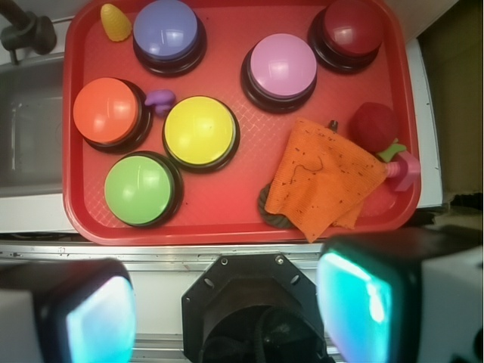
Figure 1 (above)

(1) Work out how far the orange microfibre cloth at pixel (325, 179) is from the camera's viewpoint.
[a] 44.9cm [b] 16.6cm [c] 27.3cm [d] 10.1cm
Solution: c
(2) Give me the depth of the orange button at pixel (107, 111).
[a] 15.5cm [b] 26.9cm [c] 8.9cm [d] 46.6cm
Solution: b
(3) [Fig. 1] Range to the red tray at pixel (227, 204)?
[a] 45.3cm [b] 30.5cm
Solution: b
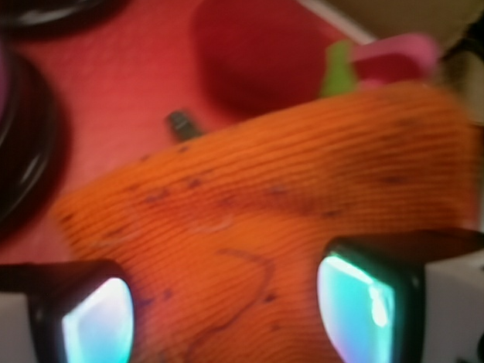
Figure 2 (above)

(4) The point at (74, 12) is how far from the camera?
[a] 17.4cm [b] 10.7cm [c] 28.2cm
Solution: b
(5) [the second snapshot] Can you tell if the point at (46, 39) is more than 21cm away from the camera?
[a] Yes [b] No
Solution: b
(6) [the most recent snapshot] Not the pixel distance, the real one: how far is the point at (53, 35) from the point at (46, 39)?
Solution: 0.3cm
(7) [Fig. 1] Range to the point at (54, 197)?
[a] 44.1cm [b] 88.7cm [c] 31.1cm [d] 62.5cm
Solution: c
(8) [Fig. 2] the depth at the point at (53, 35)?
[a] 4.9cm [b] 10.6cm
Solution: b
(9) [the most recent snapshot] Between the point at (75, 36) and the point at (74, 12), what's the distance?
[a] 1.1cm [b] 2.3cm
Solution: a
